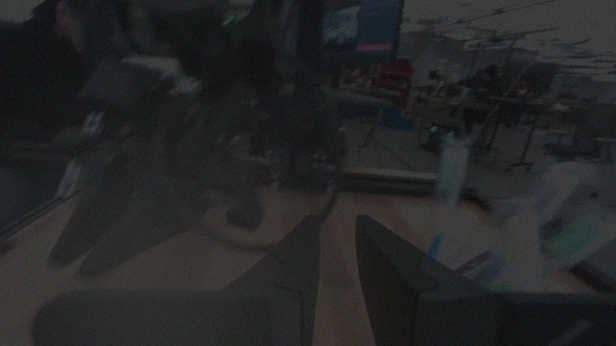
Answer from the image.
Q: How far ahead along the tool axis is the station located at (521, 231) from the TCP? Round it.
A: 7 cm
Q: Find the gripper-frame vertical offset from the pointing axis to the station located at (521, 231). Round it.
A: 4 cm down
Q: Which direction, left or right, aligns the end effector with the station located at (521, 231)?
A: Right
